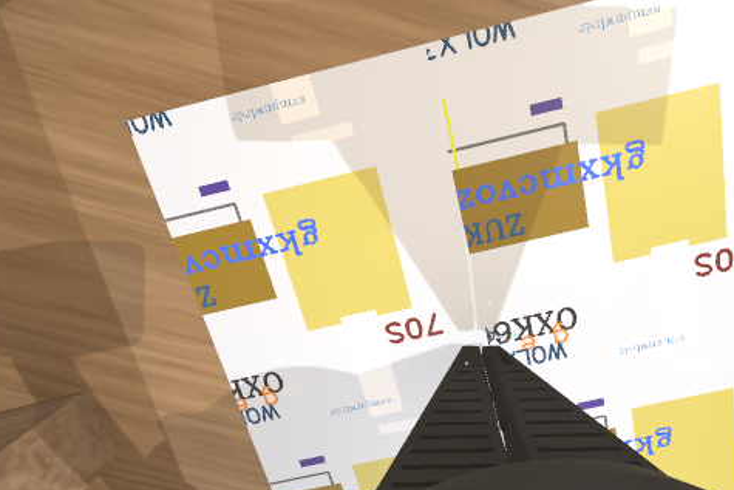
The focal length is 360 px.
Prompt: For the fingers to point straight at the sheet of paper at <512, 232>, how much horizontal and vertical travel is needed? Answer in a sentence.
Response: The lateral and vertical move bringing the gripper in line with the sheet of paper is 1.0 centimetres right and 3.9 centimetres up.

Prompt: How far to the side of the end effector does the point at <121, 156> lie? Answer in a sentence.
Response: Centering the tool tip on the point at <121, 156> calls for a sideways translation of 11.9 centimetres left.

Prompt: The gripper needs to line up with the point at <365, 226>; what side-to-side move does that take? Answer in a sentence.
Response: To be in line with the point at <365, 226>, the fingertips should slide 4.0 centimetres left.

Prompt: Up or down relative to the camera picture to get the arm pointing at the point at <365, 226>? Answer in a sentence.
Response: To line up on the point at <365, 226>, the camera view shows the gripper should go up.

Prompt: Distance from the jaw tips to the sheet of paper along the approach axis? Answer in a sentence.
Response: Along the gripper's pointing direction, the sheet of paper lies ahead of the fingertips by 1.4 centimetres.

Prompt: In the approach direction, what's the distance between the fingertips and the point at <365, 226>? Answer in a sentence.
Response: Projected onto the approach axis, the distance from the fingertips to the point at <365, 226> comes to 1.5 centimetres.

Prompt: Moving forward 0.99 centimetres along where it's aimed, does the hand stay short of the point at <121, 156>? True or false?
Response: True

